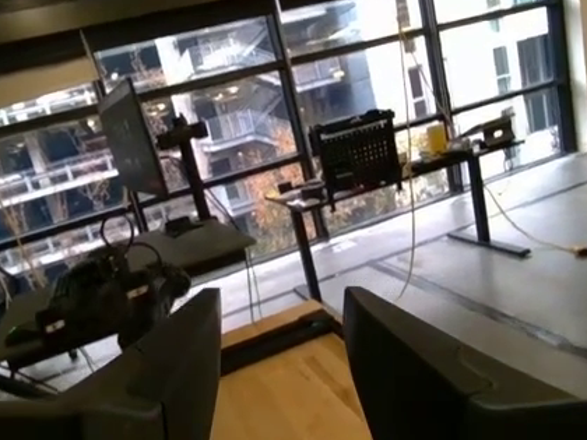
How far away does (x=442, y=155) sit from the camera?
309.4 centimetres

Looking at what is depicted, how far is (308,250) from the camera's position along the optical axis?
327.8 cm

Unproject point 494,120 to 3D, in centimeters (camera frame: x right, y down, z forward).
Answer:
(132.5, -66.1, 319.8)

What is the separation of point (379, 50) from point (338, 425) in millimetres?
4525

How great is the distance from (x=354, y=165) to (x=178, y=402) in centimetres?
271.3

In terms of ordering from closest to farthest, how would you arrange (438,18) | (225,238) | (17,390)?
(17,390) < (225,238) < (438,18)

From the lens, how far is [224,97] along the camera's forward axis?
13.546ft

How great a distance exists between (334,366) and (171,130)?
3.323ft

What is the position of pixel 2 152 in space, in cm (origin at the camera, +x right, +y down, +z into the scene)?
(-228.2, -52.8, 332.9)

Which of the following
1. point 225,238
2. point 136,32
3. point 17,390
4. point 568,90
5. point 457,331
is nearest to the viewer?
point 17,390

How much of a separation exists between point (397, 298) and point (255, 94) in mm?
2274

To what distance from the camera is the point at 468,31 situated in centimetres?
507.0

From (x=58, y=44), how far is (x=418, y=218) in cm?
363.6

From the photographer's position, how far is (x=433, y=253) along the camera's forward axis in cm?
380.7

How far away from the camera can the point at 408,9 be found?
187.03 inches

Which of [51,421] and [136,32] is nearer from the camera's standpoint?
[51,421]

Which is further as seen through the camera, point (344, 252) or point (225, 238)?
point (344, 252)

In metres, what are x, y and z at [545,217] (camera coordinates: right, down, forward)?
(2.074, -0.020, 3.999)

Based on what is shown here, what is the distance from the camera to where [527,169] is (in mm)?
5580

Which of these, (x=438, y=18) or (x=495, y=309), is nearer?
(x=495, y=309)

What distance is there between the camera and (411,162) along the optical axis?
300.1cm

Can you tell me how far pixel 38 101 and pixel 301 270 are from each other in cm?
255.4

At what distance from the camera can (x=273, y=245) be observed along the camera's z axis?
4.41 m
